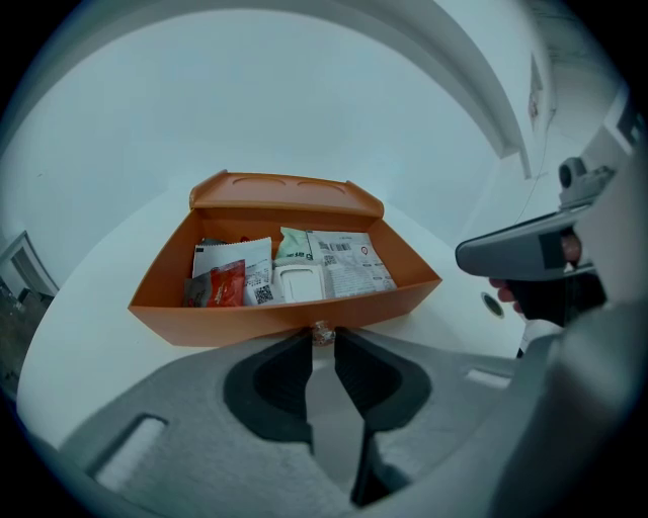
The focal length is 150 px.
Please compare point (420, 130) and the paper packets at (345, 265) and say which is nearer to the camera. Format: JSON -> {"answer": "paper packets at (345, 265)"}
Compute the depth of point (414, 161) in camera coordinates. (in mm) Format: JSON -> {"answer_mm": 466}
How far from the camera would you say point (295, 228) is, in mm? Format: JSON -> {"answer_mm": 180}
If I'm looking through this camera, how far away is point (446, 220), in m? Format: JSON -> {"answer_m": 0.370}
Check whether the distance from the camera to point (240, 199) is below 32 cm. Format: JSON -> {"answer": true}
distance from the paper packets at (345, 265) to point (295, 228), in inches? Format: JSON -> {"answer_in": 2.9}
